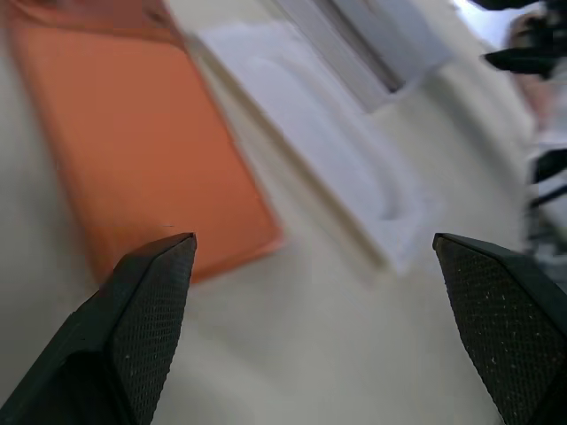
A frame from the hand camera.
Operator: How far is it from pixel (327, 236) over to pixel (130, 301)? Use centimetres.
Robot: It's about 12.6 centimetres.
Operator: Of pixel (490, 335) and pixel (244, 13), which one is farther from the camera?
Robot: Probably pixel (244, 13).
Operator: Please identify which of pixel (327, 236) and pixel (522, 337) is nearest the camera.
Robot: Looks like pixel (522, 337).
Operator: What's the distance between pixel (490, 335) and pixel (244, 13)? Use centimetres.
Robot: About 24.7 centimetres.
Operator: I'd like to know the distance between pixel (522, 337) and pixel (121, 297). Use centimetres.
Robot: I get 7.5 centimetres.
